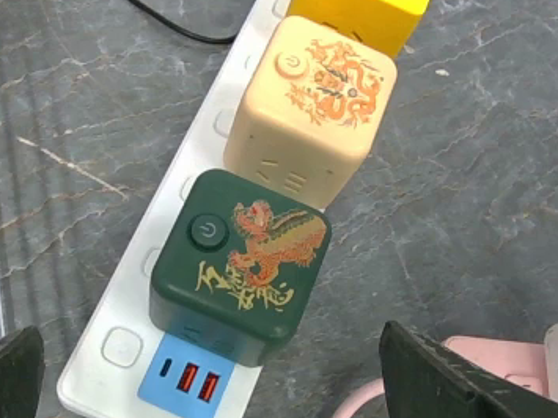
Which direction word would guide someone correctly about where the beige cube @ (319, 91) is relative to the white power strip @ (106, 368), right or left?
Right
From the camera's view, which side of the green dragon cube @ (238, 264) faces away from the white power strip, right or left, so a sideways reach there won't hit the white power strip?
Right
With y growing downward, would a filter keeping objects whose y is greater than the y of the beige cube @ (319, 91) keep the white power strip?
Yes
